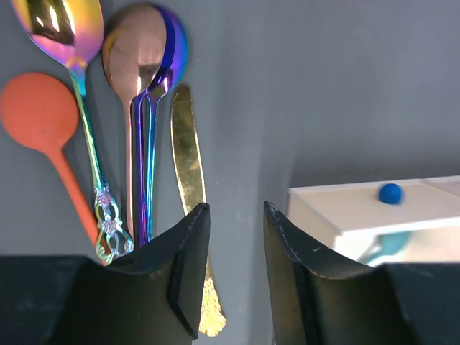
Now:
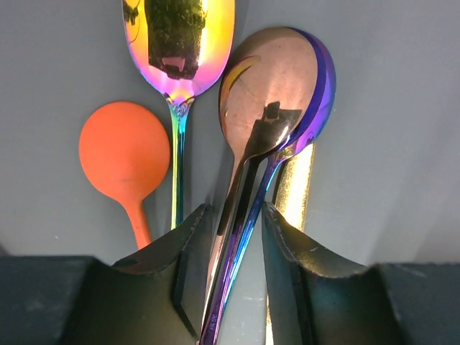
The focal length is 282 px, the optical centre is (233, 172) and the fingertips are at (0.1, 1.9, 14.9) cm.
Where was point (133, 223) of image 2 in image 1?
[57, 167]
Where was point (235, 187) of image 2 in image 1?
[128, 123]
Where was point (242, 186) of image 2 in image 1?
[136, 122]
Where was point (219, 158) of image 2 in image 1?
[114, 104]
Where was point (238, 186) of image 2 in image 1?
[131, 122]
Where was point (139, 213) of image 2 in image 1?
[61, 159]
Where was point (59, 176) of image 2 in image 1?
out of view
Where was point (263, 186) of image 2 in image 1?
[152, 121]
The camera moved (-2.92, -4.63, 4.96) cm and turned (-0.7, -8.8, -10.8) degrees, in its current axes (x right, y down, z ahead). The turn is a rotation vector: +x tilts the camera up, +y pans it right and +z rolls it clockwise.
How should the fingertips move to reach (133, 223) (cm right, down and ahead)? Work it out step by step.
In image 1: (57, 167)
Lens distortion: small
Without the rotation = (57, 167) rotated by (0.7, 8.8, 10.8) degrees = (116, 138)
Parallax in y = 138 - 223 = -85 px
Pixels from centre = 138 - 172 = -34 px
Depth = (focal length · move down - pixels from centre · move ahead) / parallax = (282 · (-4.63) - (-34) · 4.96) / (-85) = (-1305.66 - (-168.64)) / (-85) = -1137.02 / (-85) = 13.4 cm
Right of the camera = (x - centre x) · depth / focal length = (133 - 233) · 13.4 / 282 = -4.8 cm
Down from the camera = (y - centre y) · depth / focal length = (223 - 172) · 13.4 / 282 = 2.4 cm
From the fingertips = (right, down, depth) - fingertips = (-4.8, 2.4, 13.4) - (0.1, 1.9, 14.9) = (-4.9, 0.5, -1.5) cm
Between the fingers? maybe
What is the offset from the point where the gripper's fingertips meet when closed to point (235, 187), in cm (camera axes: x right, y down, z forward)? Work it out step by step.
In image 1: (128, 123)
Lens distortion: small
Without the rotation = (128, 123) rotated by (0.7, 8.8, 10.8) degrees = (185, 107)
Parallax in y = 107 - 187 = -80 px
Pixels from centre = 107 - 172 = -65 px
Depth = (focal length · move down - pixels from centre · move ahead) / parallax = (282 · (-4.63) - (-65) · 4.96) / (-80) = (-1305.66 - (-322.4)) / (-80) = -983.26 / (-80) = 12.3 cm
Right of the camera = (x - centre x) · depth / focal length = (235 - 233) · 12.3 / 282 = 0.1 cm
Down from the camera = (y - centre y) · depth / focal length = (187 - 172) · 12.3 / 282 = 0.7 cm
From the fingertips = (right, down, depth) - fingertips = (0.1, 0.7, 12.3) - (0.1, 1.9, 14.9) = (0.0, -1.2, -2.6) cm
Between the fingers? no
